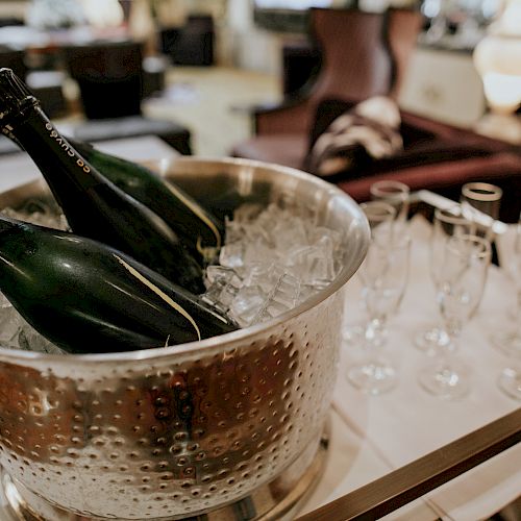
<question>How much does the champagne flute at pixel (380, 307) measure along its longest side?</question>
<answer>Somewhere around 17.4 cm.</answer>
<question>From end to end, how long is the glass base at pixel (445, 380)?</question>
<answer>5.5 cm, roughly.</answer>
